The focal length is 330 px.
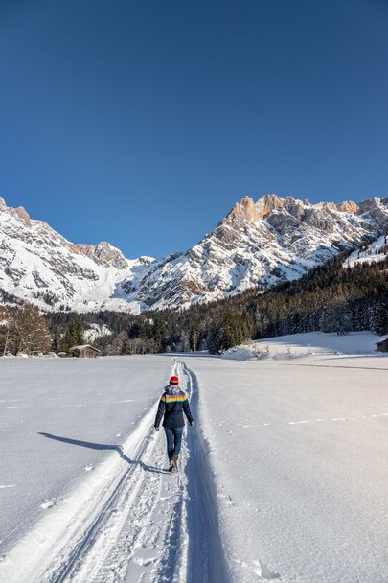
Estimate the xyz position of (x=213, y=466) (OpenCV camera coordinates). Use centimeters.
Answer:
(38, 346, 641)

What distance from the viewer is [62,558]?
12.3 feet

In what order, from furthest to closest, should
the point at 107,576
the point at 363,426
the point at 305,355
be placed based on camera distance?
the point at 305,355
the point at 363,426
the point at 107,576

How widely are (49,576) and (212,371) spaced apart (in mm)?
28897

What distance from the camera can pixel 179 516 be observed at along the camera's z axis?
15.6 feet

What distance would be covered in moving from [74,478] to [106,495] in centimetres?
75

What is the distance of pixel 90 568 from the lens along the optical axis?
3.57m

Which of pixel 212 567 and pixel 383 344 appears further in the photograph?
pixel 383 344

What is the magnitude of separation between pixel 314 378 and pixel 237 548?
22.4 meters

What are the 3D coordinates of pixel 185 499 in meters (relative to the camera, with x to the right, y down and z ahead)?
(-0.14, 3.43, 5.36)

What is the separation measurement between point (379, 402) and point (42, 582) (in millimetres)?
13536

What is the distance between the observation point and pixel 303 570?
323 centimetres

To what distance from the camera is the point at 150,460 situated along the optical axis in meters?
7.29

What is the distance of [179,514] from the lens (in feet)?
15.8

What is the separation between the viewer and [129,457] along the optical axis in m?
7.40

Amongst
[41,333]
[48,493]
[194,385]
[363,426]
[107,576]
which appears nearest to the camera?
[107,576]

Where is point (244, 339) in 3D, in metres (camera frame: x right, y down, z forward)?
(12.32, 12.05, 79.28)

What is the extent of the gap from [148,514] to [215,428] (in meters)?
5.04

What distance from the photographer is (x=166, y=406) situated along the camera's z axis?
24.0ft

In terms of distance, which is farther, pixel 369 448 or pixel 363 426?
pixel 363 426

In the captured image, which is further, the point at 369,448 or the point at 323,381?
the point at 323,381

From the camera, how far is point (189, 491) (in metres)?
5.67

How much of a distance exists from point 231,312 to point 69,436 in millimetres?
70817
